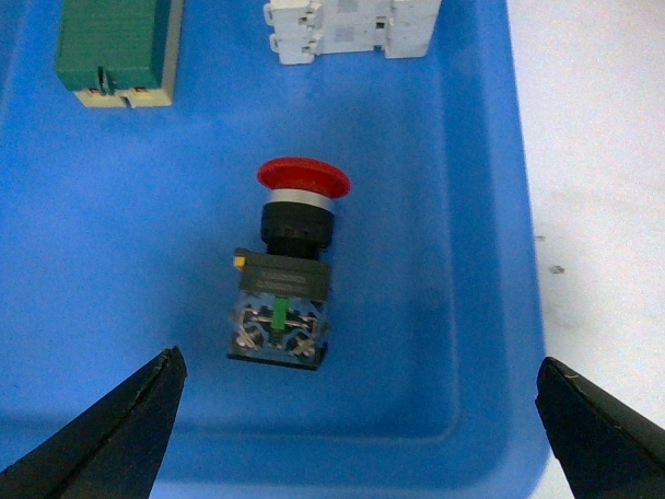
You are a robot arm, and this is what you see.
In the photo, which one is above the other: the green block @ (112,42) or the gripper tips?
the green block @ (112,42)

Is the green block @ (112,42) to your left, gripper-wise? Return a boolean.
true

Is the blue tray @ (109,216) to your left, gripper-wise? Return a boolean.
true

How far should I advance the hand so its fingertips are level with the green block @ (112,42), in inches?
5.3in

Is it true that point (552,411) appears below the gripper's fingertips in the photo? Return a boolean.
true

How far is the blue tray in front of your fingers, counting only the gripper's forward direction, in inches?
4.2in

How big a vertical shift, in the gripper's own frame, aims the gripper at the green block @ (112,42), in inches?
up: 2.3in

